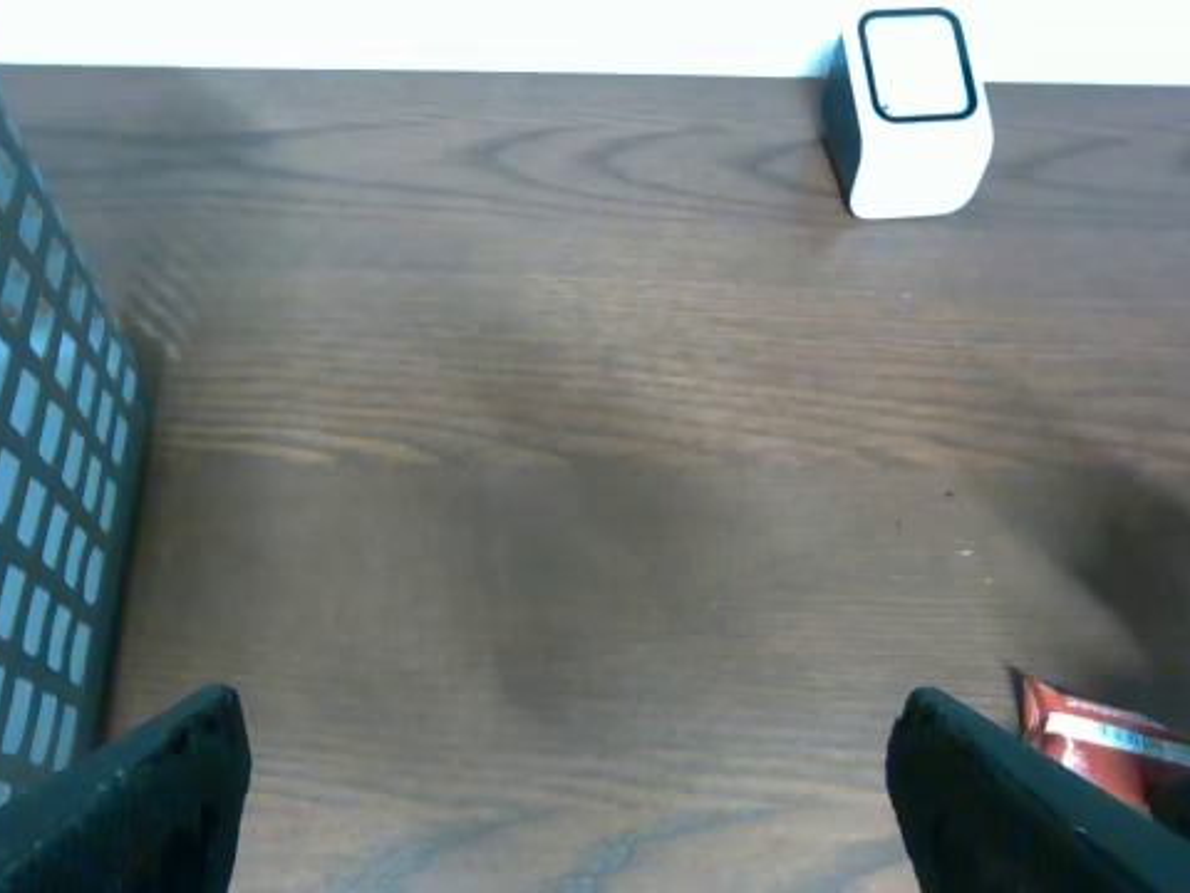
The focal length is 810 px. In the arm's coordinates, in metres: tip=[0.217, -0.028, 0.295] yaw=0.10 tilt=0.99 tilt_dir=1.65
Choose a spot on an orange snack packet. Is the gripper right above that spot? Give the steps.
Orange snack packet: pixel (1106, 742)
Going straight down, the gripper lands at: (539, 869)
Error right in the picture ≈ 0.263 m
Error up in the picture ≈ 0.052 m
Picture right, in the arm's axes = (cos(yaw), sin(yaw)) = (cos(0.10), sin(0.10)) = (0.995, 0.100)
Picture up, in the arm's axes = (-sin(yaw), cos(yaw)) = (-0.100, 0.995)
Move = error right * picture right + error up * picture up = 0.263 * (0.995, 0.100) + 0.052 * (-0.100, 0.995) = (0.256, 0.078) m
Target = tip + move = (0.217, -0.028) + (0.256, 0.078) = (0.473, 0.050) m
Length of the move = sqrt(0.256^2 + 0.078^2) = 0.268 m
Lined up (within 0.02 m)? 0.268 >= 0.02, so no
